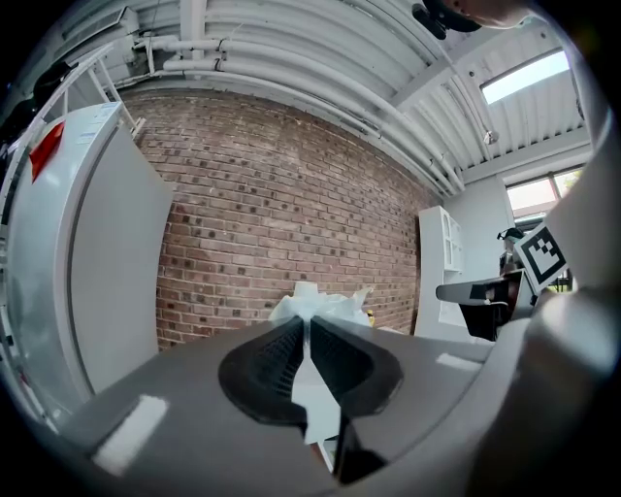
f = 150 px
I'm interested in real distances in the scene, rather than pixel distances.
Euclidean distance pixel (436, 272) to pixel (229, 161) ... 6.4 ft
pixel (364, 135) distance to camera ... 4.2 ft
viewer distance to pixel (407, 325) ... 4.1 ft
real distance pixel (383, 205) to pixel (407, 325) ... 4.1 ft
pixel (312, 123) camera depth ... 3.4 ft
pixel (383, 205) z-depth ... 4.1 ft
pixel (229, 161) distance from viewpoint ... 2.5 ft
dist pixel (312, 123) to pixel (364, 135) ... 2.0 ft
